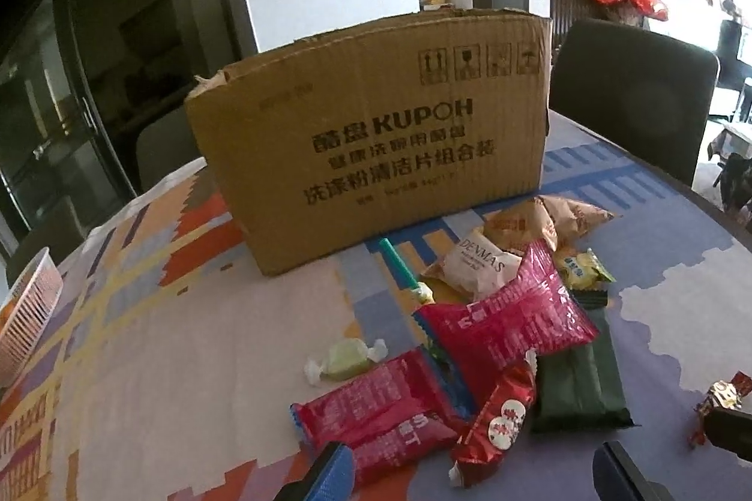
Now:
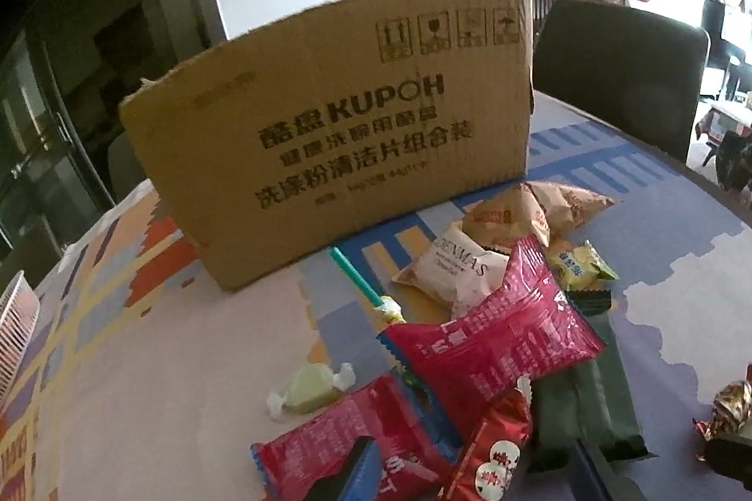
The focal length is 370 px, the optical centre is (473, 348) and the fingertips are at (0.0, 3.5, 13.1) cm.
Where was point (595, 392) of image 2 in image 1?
[589, 371]
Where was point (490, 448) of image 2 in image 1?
[501, 405]
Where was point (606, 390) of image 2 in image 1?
[599, 370]
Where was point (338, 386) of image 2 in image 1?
[372, 358]
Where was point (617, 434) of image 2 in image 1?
[607, 406]
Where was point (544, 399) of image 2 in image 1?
[546, 373]
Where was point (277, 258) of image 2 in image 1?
[317, 249]
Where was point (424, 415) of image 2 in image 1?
[446, 383]
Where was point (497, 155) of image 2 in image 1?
[515, 171]
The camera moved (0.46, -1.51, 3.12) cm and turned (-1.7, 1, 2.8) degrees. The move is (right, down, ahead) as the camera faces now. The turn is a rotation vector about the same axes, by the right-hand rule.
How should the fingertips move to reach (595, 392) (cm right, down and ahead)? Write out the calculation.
Match in image 1: (589, 371)
Lens distortion: small
Corrected for the turn = (589, 371) rotated by (1.7, -1, -2.8) degrees = (583, 354)
Disparity in y = 354 − 392 = -38 px
Pixels from centre = 354 − 348 = 6 px
Depth = (focal length × move down − pixels from centre × move ahead) / disparity = (370 × (-1.51) − 6 × 3.12) / (-38) = (-558.7 − 18.72) / (-38) = -577.42 / (-38) = 15.2 cm
Right of the camera ≈ 5.2 cm
Down from the camera ≈ 1.9 cm
Offset = (right, down, depth) − fingertips = (5.2, 1.9, 15.2) − (0.0, 3.5, 13.1) = (5.2, -1.6, 2.1) cm
Between the fingers? no
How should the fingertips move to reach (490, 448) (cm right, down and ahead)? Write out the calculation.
Match in image 1: (501, 405)
Lens distortion: small
Corrected for the turn = (501, 405) rotated by (1.7, -1, -2.8) degrees = (497, 392)
Disparity in y = 392 − 448 = -56 px
Pixels from centre = 392 − 348 = 44 px
Depth = (focal length × move down − pixels from centre × move ahead) / disparity = (370 × (-1.51) − 44 × 3.12) / (-56) = (-558.7 − 137.28) / (-56) = -695.98 / (-56) = 12.4 cm
Right of the camera = (x − centre x) × depth / focal length = (490 − 473) × 12.4 / 370 = 0.6 cm
Down from the camera = (y − centre y) × depth / focal length = (448 − 348) × 12.4 / 370 = 3.4 cm
Offset = (right, down, depth) − fingertips = (0.6, 3.4, 12.4) − (0.0, 3.5, 13.1) = (0.6, -0.1, -0.7) cm
Between the fingers? yes
